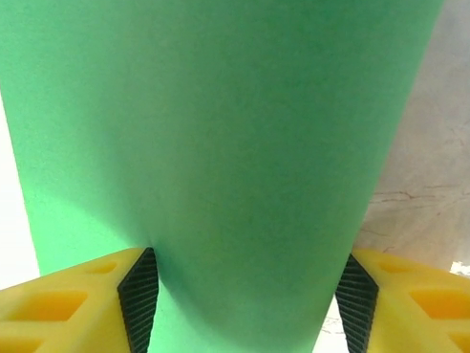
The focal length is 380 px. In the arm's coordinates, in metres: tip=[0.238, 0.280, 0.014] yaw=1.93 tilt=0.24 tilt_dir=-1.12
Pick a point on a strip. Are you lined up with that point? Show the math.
Strip: pixel (217, 85)
Going straight down, the gripper lands at: (246, 266)
Offset right in the image ≈ -0.006 m
Offset up in the image ≈ 0.047 m
Image right, in the arm's axes = (cos(yaw), sin(yaw)) = (cos(1.93), sin(1.93)) = (-0.352, 0.936)
Image up, in the arm's axes = (-sin(yaw), cos(yaw)) = (-0.936, -0.352)
Move = offset right × image right + offset up × image up = -0.006 × (-0.352, 0.936) + 0.047 × (-0.936, -0.352) = (-0.042, -0.022) m
Target = tip + move = (0.238, 0.280) + (-0.042, -0.022) = (0.196, 0.258) m
Distance to move = √((-0.042)² + (-0.022)²) = 0.047 m
Lined up (within 0.02 m)? 0.047 ≥ 0.02, so no
